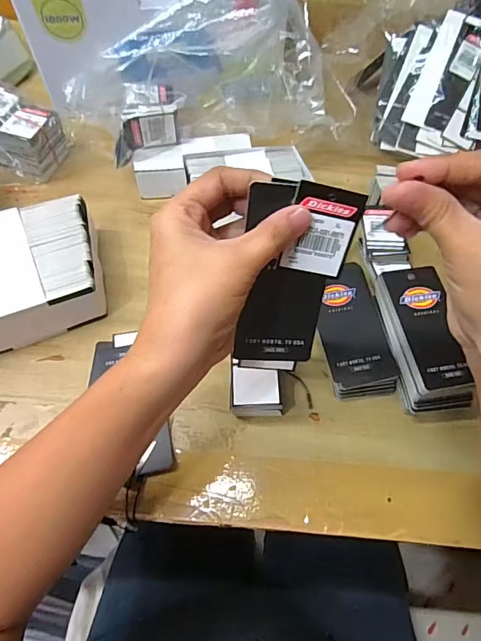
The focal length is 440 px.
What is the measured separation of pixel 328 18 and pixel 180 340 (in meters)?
0.46

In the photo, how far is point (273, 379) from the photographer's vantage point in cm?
33.6

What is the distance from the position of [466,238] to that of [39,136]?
418 millimetres

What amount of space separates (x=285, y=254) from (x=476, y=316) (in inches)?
3.97

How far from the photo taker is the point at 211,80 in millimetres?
503

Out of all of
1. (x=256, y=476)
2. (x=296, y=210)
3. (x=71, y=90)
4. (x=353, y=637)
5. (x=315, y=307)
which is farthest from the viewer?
(x=71, y=90)

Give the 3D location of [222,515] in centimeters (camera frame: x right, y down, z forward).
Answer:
(-1.2, 13.9, 31.7)

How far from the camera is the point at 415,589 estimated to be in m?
0.50

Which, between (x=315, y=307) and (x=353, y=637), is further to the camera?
(x=353, y=637)

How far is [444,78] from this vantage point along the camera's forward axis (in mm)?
454

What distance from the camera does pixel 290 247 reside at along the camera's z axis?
23.7 centimetres

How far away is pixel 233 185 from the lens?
0.23 m

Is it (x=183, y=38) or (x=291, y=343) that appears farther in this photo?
(x=183, y=38)

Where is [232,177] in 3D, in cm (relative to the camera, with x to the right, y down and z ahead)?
(-0.3, -7.4, 22.4)

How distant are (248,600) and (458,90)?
1.903 ft

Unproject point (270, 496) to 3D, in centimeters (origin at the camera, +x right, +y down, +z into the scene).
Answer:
(2.3, 13.0, 32.4)

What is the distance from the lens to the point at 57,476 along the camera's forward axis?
8.85 inches

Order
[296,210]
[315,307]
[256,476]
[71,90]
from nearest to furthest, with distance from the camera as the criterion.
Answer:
[296,210]
[315,307]
[256,476]
[71,90]

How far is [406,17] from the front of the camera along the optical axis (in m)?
0.55

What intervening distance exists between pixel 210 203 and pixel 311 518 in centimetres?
23.2

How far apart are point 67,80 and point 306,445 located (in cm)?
44.9

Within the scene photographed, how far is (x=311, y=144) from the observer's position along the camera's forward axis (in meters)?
0.49

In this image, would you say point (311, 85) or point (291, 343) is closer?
point (291, 343)
